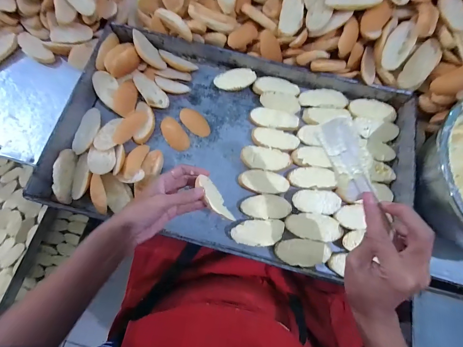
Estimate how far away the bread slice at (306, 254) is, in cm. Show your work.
Edge pixels: (274, 249), (330, 255)
Actual size ≈ 9.7 cm
Apparent size = √((330 - 274)² + (255 - 249)²) = 56 px
Focal length ≈ 230 px
Distance = focal length · actual size / apparent size = 230 · 9.7 / 56 = 39.8 cm
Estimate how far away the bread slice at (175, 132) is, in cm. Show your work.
Edge pixels: (163, 118), (186, 149)
Actual size ≈ 7.6 cm
Apparent size = √((186 - 163)² + (149 - 118)²) = 39 px
Distance = focal length · actual size / apparent size = 230 · 7.6 / 39 = 44.8 cm
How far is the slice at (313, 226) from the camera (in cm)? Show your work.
Edge pixels: (284, 221), (343, 232)
Actual size ≈ 10.4 cm
Apparent size = √((343 - 284)² + (232 - 221)²) = 60 px
Distance = focal length · actual size / apparent size = 230 · 10.4 / 60 = 39.9 cm
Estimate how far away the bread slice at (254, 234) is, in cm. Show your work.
Edge pixels: (230, 231), (283, 233)
Actual size ≈ 9.2 cm
Apparent size = √((283 - 230)² + (233 - 231)²) = 53 px
Distance = focal length · actual size / apparent size = 230 · 9.2 / 53 = 39.9 cm
